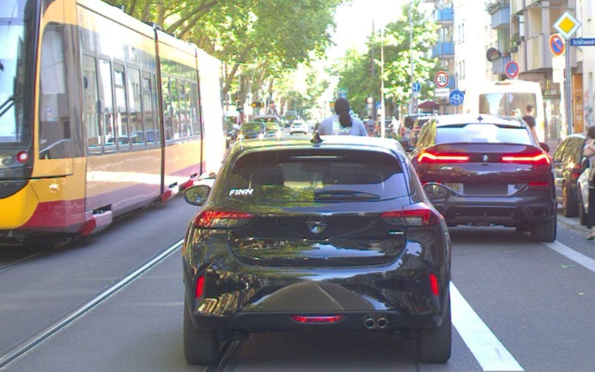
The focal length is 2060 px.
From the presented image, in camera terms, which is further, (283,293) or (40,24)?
(40,24)

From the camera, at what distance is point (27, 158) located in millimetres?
23795

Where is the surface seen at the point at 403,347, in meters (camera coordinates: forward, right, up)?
(12.57, 0.65, -0.98)

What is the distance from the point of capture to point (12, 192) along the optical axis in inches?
940

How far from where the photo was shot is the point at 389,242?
40.6 feet

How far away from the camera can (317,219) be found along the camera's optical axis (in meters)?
12.2

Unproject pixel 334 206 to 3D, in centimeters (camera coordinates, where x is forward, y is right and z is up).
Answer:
(1239, 22, -12)

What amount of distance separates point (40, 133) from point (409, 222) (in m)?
12.5

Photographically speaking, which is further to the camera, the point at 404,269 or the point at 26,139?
the point at 26,139

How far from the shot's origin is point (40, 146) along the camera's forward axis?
78.7 ft

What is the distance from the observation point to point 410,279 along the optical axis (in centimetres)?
1234

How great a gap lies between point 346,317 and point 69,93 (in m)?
13.1

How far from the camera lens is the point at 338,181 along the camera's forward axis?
41.4 ft

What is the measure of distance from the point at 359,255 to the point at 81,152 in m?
12.9

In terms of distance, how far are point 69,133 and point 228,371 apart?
38.6 ft

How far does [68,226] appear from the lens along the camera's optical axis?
24.7 meters

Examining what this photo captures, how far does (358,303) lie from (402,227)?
21.0 inches

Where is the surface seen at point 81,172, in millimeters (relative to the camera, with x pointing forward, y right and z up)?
(24666, -2583, 160)

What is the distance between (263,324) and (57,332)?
12.1ft

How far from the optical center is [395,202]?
40.8 feet
